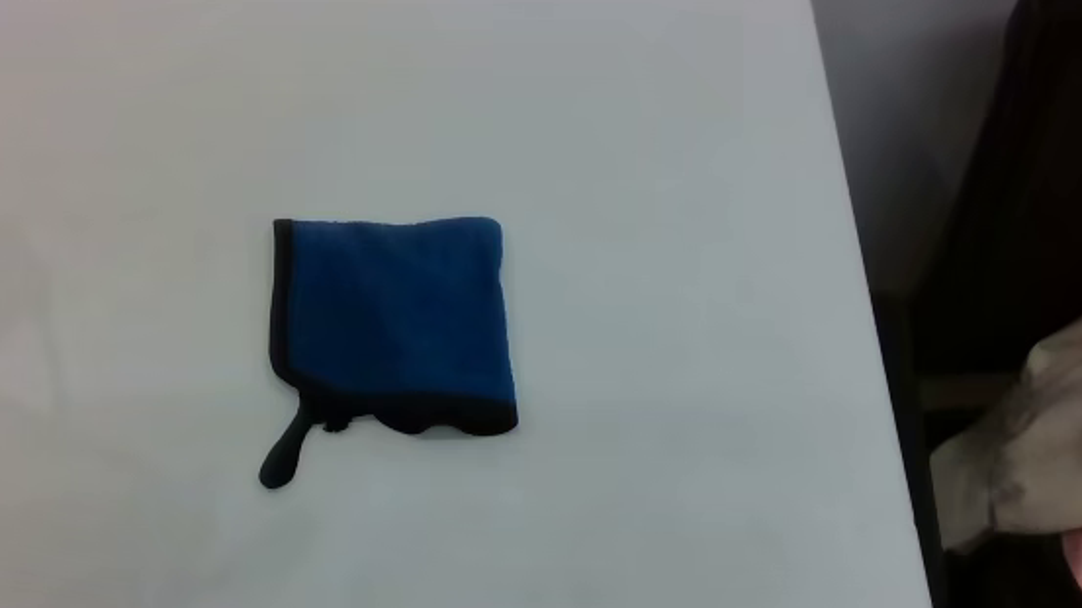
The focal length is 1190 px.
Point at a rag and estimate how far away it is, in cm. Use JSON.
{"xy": [390, 321], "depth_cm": 56.3}
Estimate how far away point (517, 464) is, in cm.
53.6
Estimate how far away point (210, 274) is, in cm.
58.3
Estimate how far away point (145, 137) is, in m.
0.62
